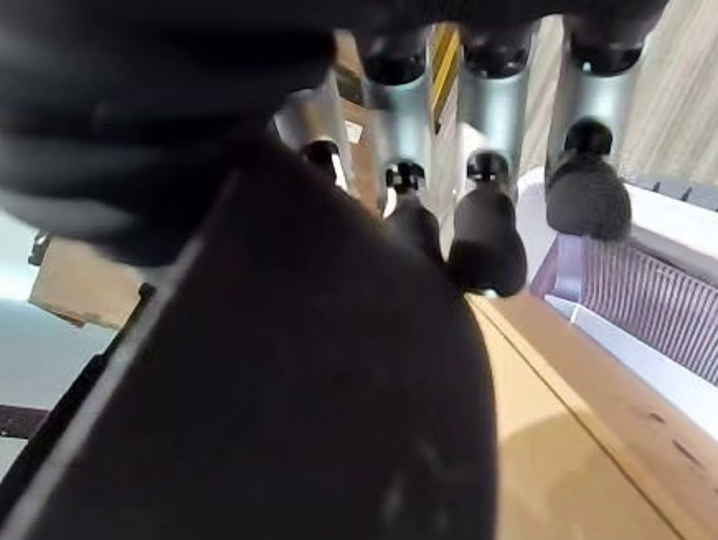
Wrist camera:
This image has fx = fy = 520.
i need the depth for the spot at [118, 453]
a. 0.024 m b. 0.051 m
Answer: b
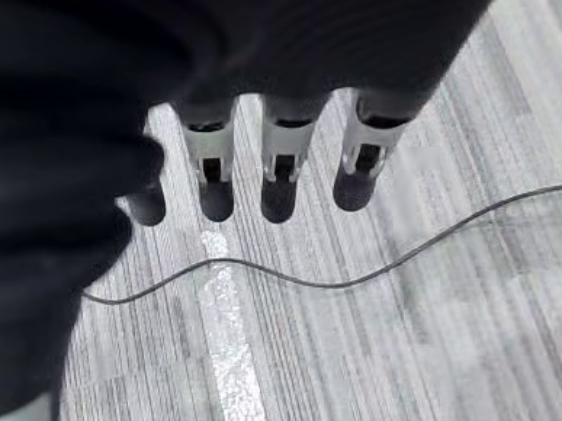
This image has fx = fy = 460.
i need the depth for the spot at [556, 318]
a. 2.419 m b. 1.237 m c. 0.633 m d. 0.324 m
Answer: c
